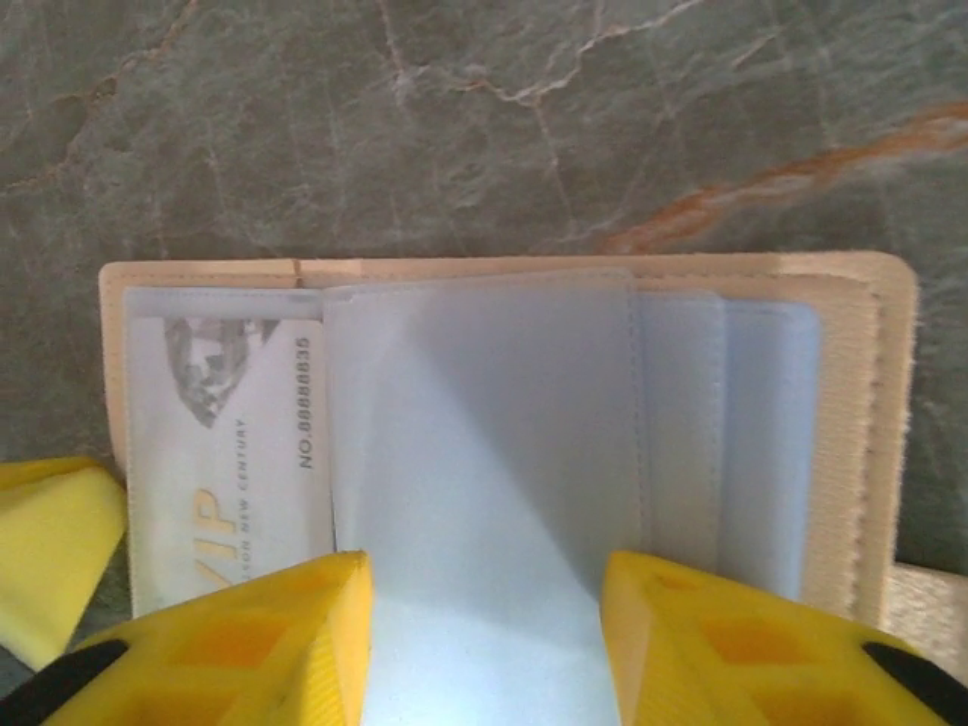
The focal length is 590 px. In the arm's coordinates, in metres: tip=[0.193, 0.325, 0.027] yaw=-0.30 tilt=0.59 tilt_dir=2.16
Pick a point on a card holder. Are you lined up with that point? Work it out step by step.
Card holder: at (870, 439)
Where the gripper would land: (503, 570)
Gap right in the image ~ 0.051 m
Gap up in the image ~ 0.026 m
Image right, in the arm's axes = (cos(yaw), sin(yaw)) = (cos(-0.30), sin(-0.30)) = (0.955, -0.296)
Image up, in the arm's axes = (-sin(yaw), cos(yaw)) = (0.296, 0.955)
Move = gap right * image right + gap up * image up = 0.051 * (0.955, -0.296) + 0.026 * (0.296, 0.955) = (0.056, 0.010) m
Goal = tip + move = (0.193, 0.325) + (0.056, 0.010) = (0.249, 0.335) m
Length of the move = sqrt(0.056**2 + 0.010**2) = 0.057 m
Lined up (within 0.02 m)? 0.057 >= 0.02, so no
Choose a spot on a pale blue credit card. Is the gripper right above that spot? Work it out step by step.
Pale blue credit card: at (227, 439)
Where the gripper would land: (503, 570)
Gap right in the image ~ -0.060 m
Gap up in the image ~ 0.016 m
Image right, in the arm's axes = (cos(yaw), sin(yaw)) = (cos(-0.30), sin(-0.30)) = (0.955, -0.296)
Image up, in the arm's axes = (-sin(yaw), cos(yaw)) = (0.296, 0.955)
Move = gap right * image right + gap up * image up = -0.060 * (0.955, -0.296) + 0.016 * (0.296, 0.955) = (-0.053, 0.033) m
Goal = tip + move = (0.193, 0.325) + (-0.053, 0.033) = (0.140, 0.358) m
Length of the move = sqrt((-0.053)**2 + 0.033**2) = 0.062 m
Lined up (within 0.02 m)? 0.062 >= 0.02, so no
